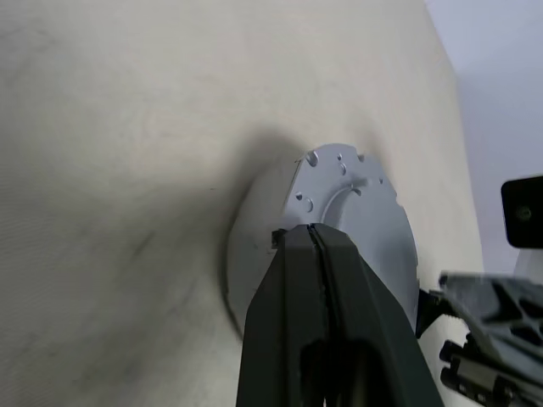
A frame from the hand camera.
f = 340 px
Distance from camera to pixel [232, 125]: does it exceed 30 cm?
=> No
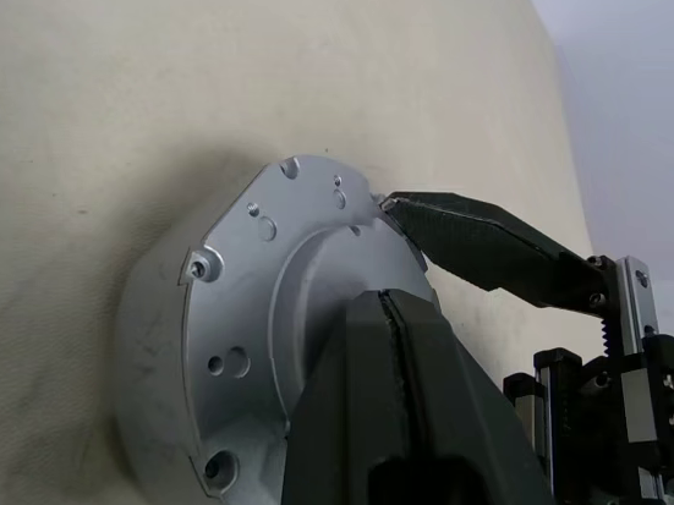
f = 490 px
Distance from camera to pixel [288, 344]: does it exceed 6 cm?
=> Yes
